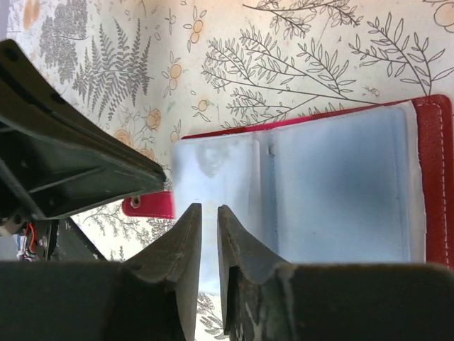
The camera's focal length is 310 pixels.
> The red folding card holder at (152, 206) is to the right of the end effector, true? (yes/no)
No
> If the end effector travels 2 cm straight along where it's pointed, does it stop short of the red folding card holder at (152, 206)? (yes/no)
Yes
